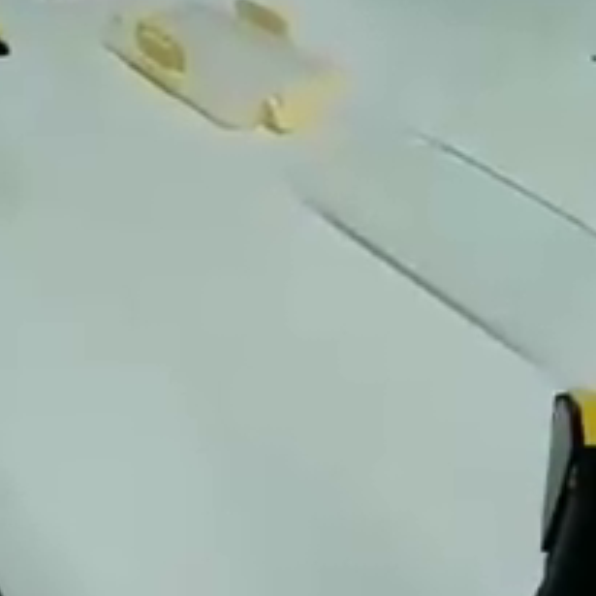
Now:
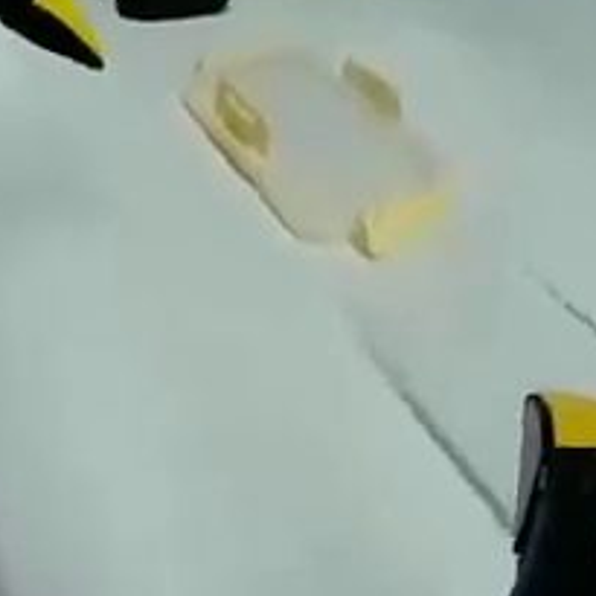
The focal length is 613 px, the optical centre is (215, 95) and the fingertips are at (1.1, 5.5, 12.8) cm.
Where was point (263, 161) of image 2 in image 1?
[182, 76]
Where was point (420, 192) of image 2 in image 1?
[313, 83]
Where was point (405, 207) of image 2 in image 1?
[302, 94]
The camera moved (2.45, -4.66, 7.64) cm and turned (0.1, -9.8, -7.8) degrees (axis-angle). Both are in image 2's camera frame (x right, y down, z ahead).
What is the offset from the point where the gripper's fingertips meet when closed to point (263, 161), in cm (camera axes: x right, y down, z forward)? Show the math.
In image 1: (182, 76)
Lens distortion: small
With the camera's turn undone = (182, 76) rotated by (-0.1, 9.8, 7.8) degrees = (290, 80)
Disparity in y = 80 - 161 = -81 px
Pixels from centre = 80 - 95 = -15 px
Depth = (focal length * move down - pixels from centre * move ahead) / disparity = (613 * (-4.66) - (-15) * 7.64) / (-81) = (-2856.58 - (-114.6)) / (-81) = -2741.98 / (-81) = 33.9 cm
Right of the camera = (x - centre x) * depth / focal length = (263 - 215) * 33.9 / 613 = 2.7 cm
Down from the camera = (y - centre y) * depth / focal length = (161 - 95) * 33.9 / 613 = 3.6 cm
Offset = (right, down, depth) - fingertips = (2.7, 3.6, 33.9) - (1.1, 5.5, 12.8) = (1.6, -1.9, 21.1) cm
Between the fingers? no
